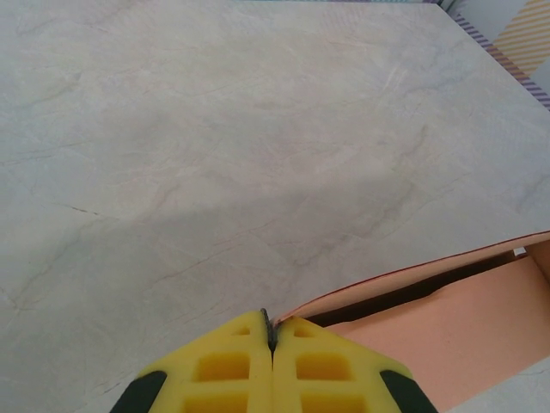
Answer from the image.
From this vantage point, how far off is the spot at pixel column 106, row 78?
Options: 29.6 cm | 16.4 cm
29.6 cm

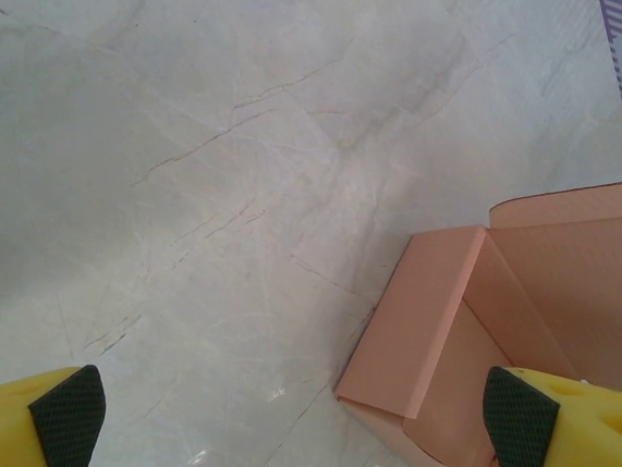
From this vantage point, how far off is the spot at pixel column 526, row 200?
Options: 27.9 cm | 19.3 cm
19.3 cm

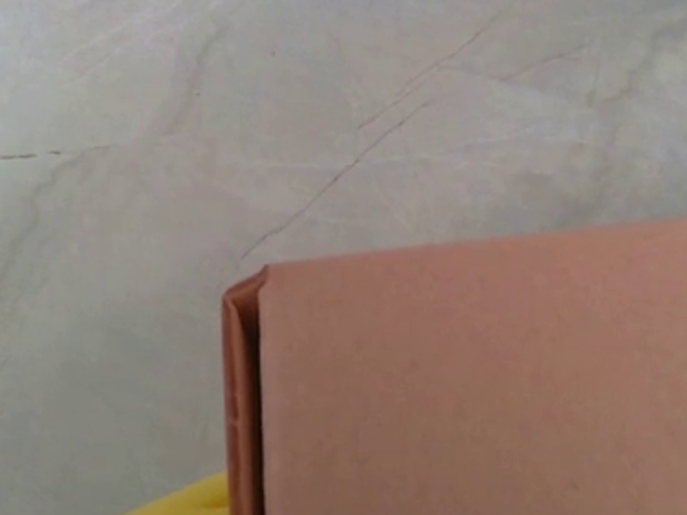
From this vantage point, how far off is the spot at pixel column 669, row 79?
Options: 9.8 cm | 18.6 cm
18.6 cm

